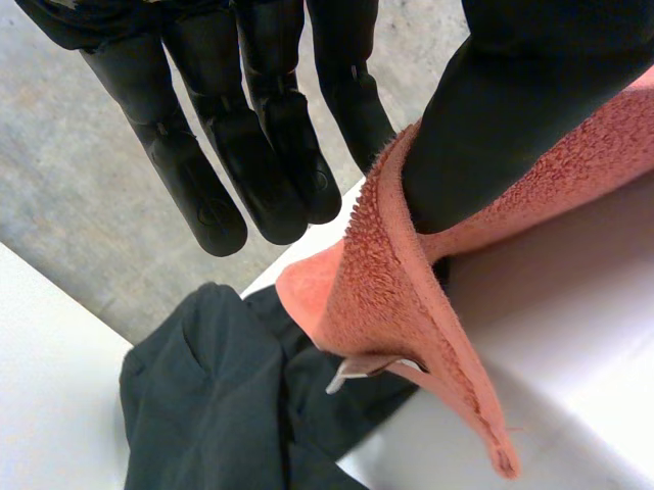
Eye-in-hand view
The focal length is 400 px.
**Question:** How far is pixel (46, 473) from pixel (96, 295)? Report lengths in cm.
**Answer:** The distance is about 31.6 cm.

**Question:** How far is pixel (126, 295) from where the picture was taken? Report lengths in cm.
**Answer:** 63.0 cm or so.

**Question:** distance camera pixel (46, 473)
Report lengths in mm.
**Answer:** Pixel (46, 473) sits about 350 mm away.

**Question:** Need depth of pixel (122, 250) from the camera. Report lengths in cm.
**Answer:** 61.7 cm.

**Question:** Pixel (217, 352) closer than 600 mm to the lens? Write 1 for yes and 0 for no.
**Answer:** 1

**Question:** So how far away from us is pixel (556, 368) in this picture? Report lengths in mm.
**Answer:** The camera is 195 mm from pixel (556, 368).

